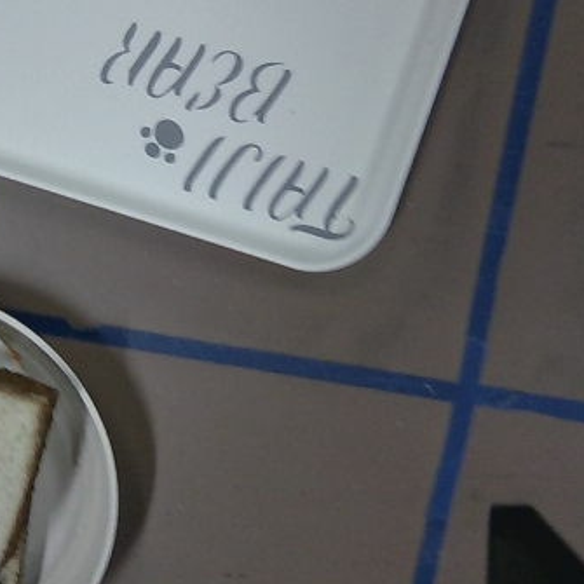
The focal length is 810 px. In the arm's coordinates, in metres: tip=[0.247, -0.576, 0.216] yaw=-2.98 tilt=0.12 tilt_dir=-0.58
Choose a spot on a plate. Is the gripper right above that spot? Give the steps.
Plate: at (185, 27)
Where the gripper would land: (245, 342)
Offset right in the image ≈ -0.024 m
Offset up in the image ≈ 0.148 m
Image right, in the arm's axes = (cos(yaw), sin(yaw)) = (cos(-2.98), sin(-2.98)) = (-0.987, -0.161)
Image up, in the arm's axes = (-sin(yaw), cos(yaw)) = (0.161, -0.987)
Move = offset right × image right + offset up × image up = -0.024 × (-0.987, -0.161) + 0.148 × (0.161, -0.987) = (0.048, -0.142) m
New position = tip + move = (0.247, -0.576) + (0.048, -0.142) = (0.295, -0.718) m
Distance to move = √(0.048² + (-0.142)²) = 0.150 m
Lined up (within 0.02 m)? 0.150 ≥ 0.02, so no
